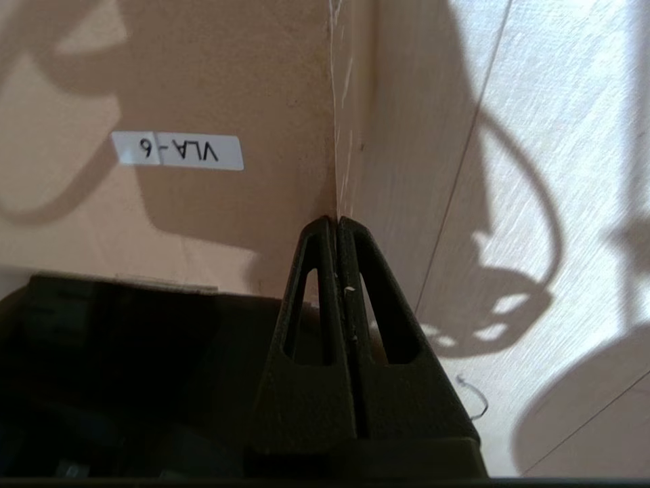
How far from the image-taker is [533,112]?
24.3cm

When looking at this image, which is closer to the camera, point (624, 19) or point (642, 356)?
point (624, 19)

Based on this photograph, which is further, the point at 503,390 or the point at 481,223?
the point at 503,390

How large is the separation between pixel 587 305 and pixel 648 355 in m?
0.081

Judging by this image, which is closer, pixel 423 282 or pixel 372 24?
pixel 372 24

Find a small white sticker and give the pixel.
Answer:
(176, 150)

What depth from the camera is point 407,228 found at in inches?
12.50

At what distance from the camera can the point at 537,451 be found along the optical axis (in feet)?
1.653

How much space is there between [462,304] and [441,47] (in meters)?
0.208

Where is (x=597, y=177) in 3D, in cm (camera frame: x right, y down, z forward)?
(15.7, -3.8, 26.2)

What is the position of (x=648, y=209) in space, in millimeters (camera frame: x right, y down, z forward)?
(191, -21, 269)

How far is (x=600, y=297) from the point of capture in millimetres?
328

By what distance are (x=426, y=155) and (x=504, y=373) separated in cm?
24.6

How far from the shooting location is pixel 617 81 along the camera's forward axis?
0.223m

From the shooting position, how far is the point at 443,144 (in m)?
0.267

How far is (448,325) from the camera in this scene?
383 mm

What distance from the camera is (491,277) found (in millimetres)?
336

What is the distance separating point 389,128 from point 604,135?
0.115m
